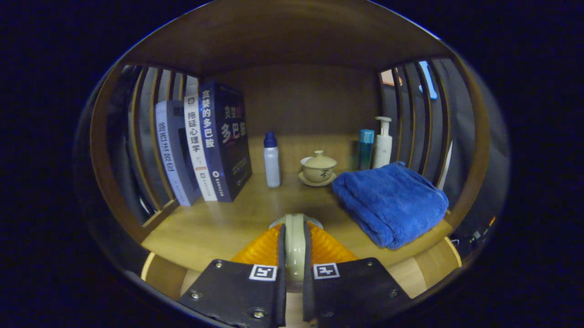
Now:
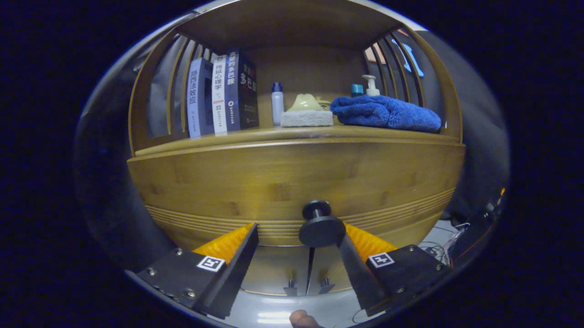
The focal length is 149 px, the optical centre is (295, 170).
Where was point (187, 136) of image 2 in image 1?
[178, 206]
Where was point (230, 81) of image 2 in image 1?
[208, 142]
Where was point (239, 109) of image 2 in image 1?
[226, 180]
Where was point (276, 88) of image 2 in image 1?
[270, 142]
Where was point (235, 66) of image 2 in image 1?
[211, 117]
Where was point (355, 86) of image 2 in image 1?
[364, 134]
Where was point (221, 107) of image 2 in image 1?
[206, 175]
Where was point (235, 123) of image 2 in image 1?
[225, 195]
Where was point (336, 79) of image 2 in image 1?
[341, 116]
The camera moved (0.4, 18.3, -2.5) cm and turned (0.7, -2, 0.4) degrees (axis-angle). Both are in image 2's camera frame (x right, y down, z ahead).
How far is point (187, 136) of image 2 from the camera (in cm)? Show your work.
In image 1: (178, 206)
Lens distortion: too large to triangulate
Depth by eye ≈ 27.2 cm
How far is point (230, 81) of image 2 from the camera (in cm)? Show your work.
In image 1: (208, 142)
Lens distortion: too large to triangulate
Depth by eye ≈ 26.1 cm
